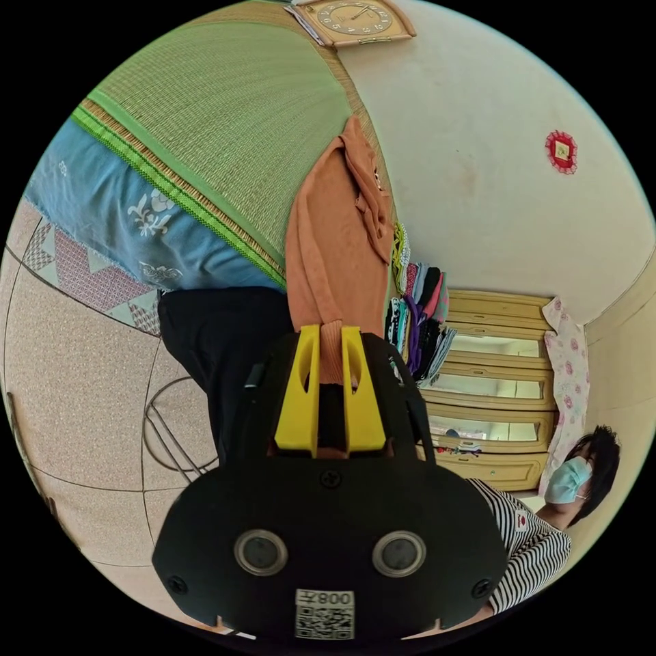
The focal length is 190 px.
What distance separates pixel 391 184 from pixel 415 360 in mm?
1054

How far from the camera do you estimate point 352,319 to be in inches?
20.09

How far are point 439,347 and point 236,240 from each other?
4.480 feet

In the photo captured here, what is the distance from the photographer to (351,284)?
49.7cm

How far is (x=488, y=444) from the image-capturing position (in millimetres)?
1231

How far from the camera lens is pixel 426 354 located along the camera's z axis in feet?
4.02

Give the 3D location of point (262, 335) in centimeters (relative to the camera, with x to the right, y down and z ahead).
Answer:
(-8.6, 0.1, 23.4)

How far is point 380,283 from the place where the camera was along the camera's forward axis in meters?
0.76

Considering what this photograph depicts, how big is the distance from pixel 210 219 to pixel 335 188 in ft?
1.18

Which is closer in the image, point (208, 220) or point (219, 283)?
point (208, 220)

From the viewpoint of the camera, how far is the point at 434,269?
1.36 meters

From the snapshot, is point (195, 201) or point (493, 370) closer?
point (195, 201)

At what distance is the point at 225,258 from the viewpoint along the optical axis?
0.683 ft

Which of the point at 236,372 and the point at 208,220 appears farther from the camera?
the point at 236,372

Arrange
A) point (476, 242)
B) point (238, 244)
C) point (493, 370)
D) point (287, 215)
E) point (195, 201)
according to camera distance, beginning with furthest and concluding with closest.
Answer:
point (493, 370), point (476, 242), point (287, 215), point (238, 244), point (195, 201)

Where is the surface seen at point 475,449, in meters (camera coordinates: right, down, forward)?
(1.327, 1.055, 1.264)

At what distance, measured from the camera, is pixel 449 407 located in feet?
4.95

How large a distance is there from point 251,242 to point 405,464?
0.25 meters

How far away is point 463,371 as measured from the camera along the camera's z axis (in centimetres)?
152.2

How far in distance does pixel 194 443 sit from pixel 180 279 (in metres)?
0.77

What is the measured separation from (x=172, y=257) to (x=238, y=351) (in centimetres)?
16.9

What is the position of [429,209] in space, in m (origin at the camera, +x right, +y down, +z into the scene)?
(0.662, -0.839, 1.025)

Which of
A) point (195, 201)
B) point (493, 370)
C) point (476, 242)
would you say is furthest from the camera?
point (493, 370)
